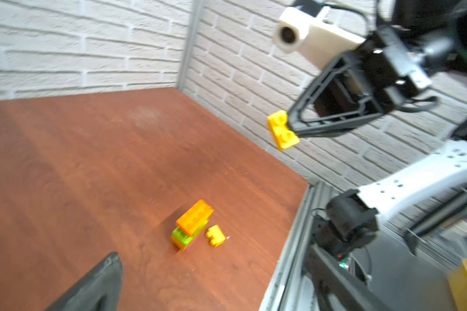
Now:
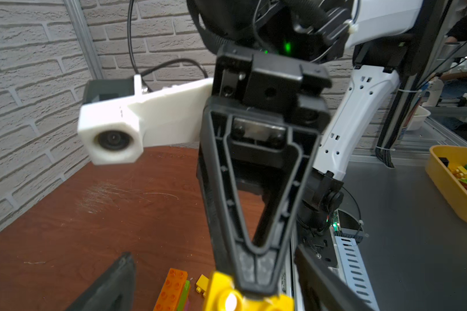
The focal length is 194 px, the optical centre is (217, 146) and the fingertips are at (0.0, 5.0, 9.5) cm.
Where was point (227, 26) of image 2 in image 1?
[409, 12]
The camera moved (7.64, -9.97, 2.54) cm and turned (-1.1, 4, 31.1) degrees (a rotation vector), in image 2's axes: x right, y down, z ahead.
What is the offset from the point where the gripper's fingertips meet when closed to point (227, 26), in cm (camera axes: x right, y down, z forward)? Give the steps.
Same point in image 1: (409, 12)
Lens distortion: small
Without the rotation = (409, 12) rotated by (1.1, -4, -31.1) degrees = (295, -61)
Shift in y = -61 − 26 = -87 px
Pixels from centre = -61 − 146 = -207 px
Depth = (focal length × move down − pixels from centre × move ahead) ÷ shift = (194 × (-9.97) − (-207) × 2.54) ÷ (-87) = (-1934.18 − (-525.78)) ÷ (-87) = -1408.4 ÷ (-87) = 16.2 cm
Right of the camera ≈ 0.8 cm
Down from the camera ≈ -9.5 cm
Offset = (right, down, depth) − fingertips = (0.8, -9.5, 16.2) − (0.0, 5.0, 9.5) = (0.8, -14.5, 6.7) cm
Would closing now pinch that exact spot? no
